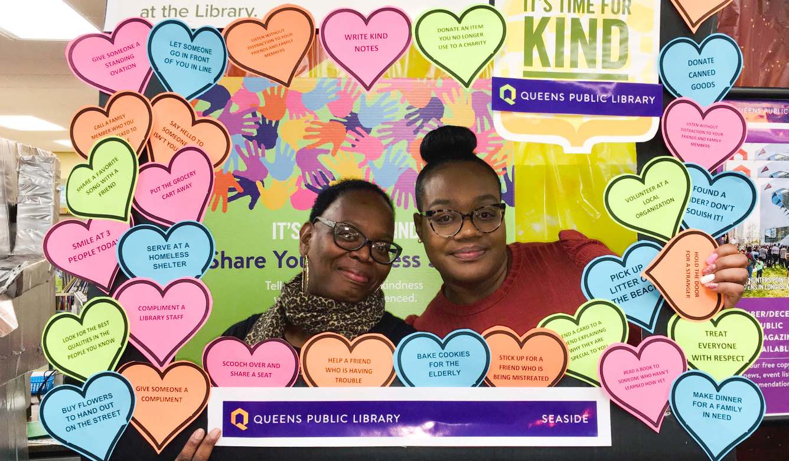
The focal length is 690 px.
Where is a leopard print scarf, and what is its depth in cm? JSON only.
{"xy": [316, 314], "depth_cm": 99.4}
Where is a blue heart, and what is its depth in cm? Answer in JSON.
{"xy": [166, 251], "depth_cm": 95.2}
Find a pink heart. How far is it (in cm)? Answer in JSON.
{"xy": [163, 314], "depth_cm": 94.9}
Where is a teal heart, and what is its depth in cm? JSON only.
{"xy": [443, 359], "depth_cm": 95.8}
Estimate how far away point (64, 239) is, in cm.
93.2
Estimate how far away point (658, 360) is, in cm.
97.6
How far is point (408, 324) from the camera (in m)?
1.010
